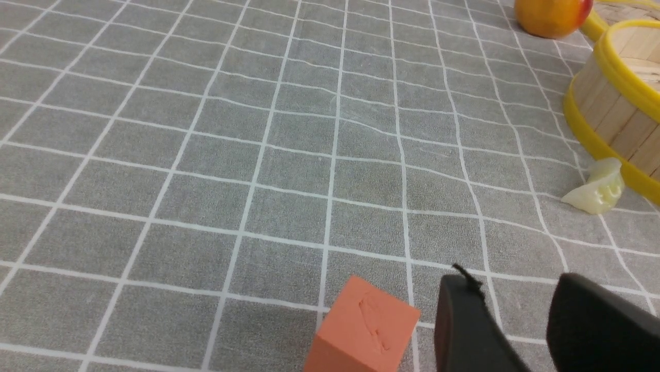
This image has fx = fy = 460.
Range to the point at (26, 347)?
19.0 cm
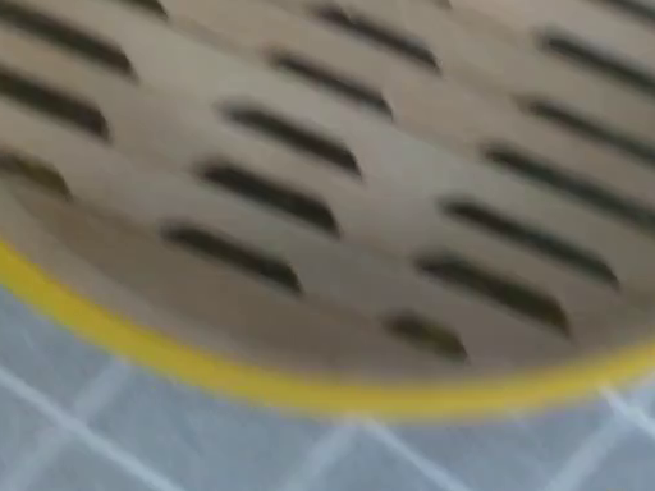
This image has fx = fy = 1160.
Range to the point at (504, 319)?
22.4 cm
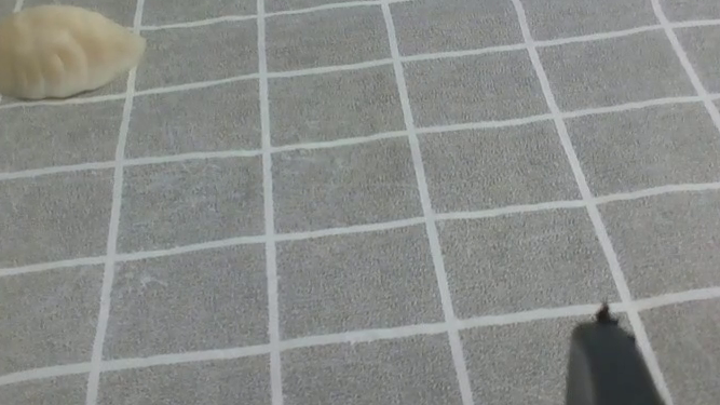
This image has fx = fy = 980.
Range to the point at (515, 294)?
27.2 cm
